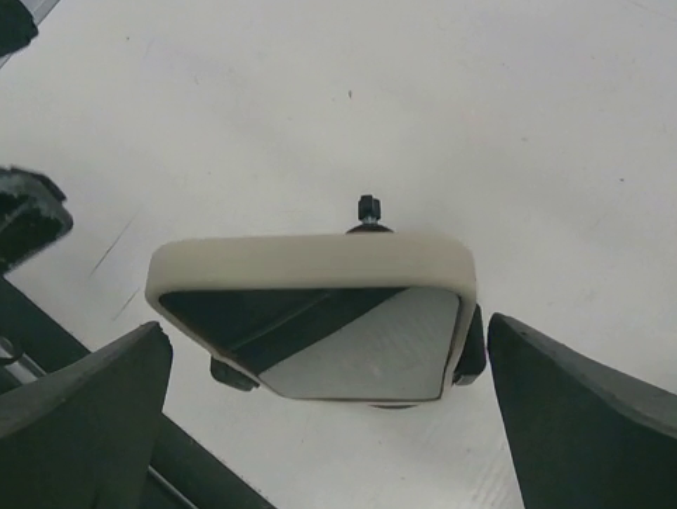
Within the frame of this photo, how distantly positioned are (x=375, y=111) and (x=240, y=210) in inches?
5.01

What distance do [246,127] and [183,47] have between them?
0.103 meters

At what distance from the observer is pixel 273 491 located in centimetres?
35.1

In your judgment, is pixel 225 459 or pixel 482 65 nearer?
pixel 225 459

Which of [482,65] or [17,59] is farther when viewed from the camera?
[17,59]

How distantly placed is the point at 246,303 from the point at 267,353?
1.56 inches

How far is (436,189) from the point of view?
0.396 metres

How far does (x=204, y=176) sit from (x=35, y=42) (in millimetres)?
229

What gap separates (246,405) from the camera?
1.216 feet

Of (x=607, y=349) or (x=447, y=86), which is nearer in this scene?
(x=607, y=349)

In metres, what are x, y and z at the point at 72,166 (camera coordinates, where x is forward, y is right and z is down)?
(0.450, -0.220, -0.073)

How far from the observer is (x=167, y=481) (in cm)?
36.3

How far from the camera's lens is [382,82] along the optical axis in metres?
0.429

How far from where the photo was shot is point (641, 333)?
346mm

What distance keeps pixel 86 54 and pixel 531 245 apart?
409 millimetres

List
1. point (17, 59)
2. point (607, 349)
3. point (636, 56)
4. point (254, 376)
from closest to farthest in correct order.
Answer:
1. point (254, 376)
2. point (607, 349)
3. point (636, 56)
4. point (17, 59)

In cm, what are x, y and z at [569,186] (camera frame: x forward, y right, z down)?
(38.2, 16.1, -4.7)

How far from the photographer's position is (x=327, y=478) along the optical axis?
0.349m

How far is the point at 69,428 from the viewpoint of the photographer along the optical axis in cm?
9.2

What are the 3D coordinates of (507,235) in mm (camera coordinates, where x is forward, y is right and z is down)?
(378, 116, -13)

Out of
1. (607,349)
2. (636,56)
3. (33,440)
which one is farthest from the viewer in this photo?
(636,56)

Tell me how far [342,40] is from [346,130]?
0.082m

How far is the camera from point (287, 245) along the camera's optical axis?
11.6cm
